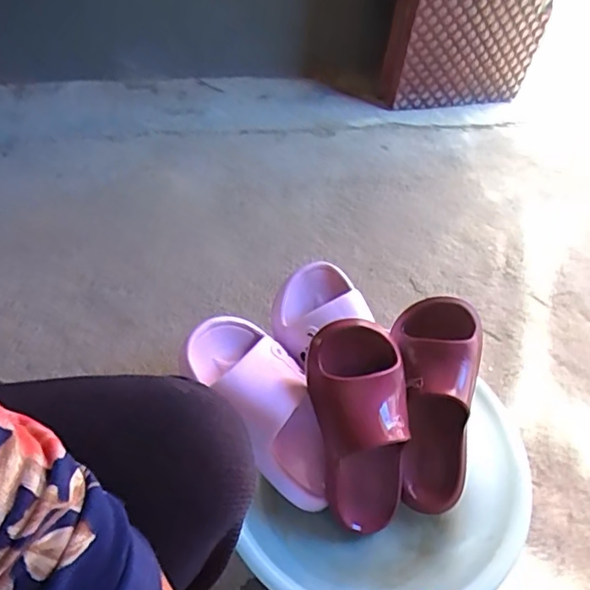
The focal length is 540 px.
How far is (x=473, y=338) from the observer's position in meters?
0.60

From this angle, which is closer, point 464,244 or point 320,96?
point 464,244

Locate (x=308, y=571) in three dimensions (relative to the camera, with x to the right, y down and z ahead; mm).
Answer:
(14, 298, 579)

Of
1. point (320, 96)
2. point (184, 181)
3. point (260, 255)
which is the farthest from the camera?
point (320, 96)

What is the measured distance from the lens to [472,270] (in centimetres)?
90.0

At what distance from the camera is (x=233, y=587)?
0.56 metres

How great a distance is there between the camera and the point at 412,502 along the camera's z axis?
615 mm

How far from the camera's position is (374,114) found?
1.16 metres

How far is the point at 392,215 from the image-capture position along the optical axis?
98.2 centimetres

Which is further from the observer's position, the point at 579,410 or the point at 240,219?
the point at 240,219

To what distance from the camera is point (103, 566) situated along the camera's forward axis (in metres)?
0.25

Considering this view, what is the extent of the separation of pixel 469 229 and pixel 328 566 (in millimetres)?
625

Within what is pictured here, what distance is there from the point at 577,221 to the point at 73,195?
100.7 centimetres

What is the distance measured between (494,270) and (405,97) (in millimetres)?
479

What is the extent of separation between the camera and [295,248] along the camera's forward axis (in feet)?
2.91

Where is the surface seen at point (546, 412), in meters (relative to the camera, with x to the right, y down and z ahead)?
(0.342, 0.160, 0.731)

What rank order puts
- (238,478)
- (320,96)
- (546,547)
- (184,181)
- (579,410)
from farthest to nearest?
(320,96), (184,181), (579,410), (546,547), (238,478)

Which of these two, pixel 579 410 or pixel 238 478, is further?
pixel 579 410

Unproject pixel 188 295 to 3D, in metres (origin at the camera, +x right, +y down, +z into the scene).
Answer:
(-0.159, 0.001, 0.806)

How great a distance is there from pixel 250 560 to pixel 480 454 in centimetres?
27.9

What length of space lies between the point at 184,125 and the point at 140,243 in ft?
1.08

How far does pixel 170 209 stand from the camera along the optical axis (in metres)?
0.95

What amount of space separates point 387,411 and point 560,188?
84.0 cm
